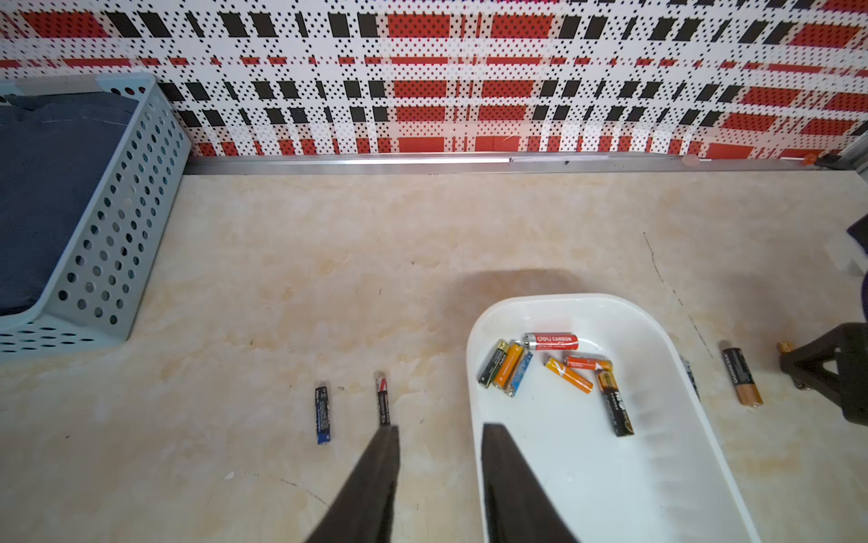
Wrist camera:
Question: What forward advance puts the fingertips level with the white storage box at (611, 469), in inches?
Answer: About 3.7 in.

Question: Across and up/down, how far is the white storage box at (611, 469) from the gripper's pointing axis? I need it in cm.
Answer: Right: 14.4 cm and down: 16.7 cm.

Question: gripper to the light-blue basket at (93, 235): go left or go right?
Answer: Left.

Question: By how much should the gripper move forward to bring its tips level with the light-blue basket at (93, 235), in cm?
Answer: About 18.7 cm.

